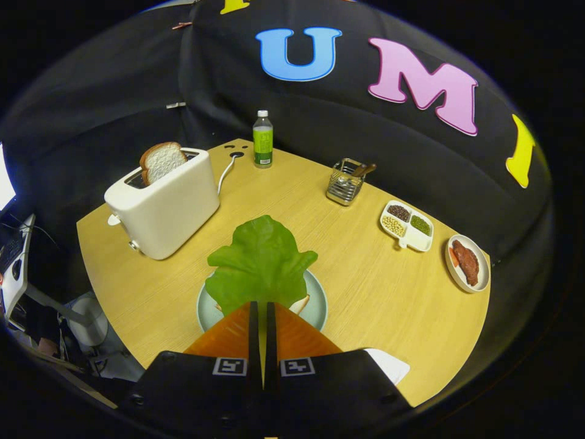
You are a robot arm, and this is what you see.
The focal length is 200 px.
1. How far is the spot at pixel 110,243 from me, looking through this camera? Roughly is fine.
about 13 inches
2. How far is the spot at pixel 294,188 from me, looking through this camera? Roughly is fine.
about 22 inches
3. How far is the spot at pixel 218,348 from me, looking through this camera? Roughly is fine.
about 3 inches
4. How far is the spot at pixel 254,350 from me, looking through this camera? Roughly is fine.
about 3 inches
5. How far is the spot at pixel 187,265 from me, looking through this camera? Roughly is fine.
about 13 inches
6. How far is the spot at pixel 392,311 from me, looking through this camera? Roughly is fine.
about 11 inches
